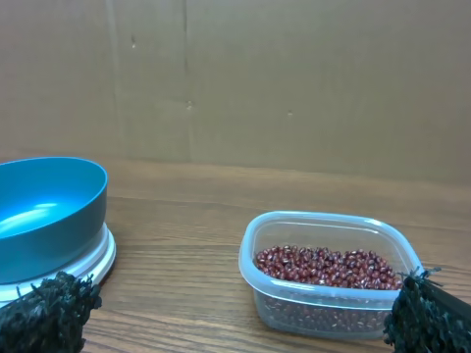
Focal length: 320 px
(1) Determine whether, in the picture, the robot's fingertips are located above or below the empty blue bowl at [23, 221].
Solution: below
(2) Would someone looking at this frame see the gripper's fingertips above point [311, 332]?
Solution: yes
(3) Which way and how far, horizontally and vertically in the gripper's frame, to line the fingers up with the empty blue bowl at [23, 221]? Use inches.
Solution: left 10.3 inches, then down 5.2 inches
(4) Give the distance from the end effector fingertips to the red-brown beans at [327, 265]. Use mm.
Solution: 242 millimeters
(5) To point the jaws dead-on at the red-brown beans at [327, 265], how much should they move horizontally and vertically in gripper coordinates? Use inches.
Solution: right 3.2 inches, then down 5.6 inches
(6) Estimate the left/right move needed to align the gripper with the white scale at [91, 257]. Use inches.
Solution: left 6.1 inches
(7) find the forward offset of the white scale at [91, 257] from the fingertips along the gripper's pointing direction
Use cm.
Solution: 18.3 centimeters
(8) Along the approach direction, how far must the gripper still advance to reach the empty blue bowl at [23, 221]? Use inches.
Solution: 9.4 inches
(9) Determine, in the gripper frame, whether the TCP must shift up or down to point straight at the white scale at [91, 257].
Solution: down
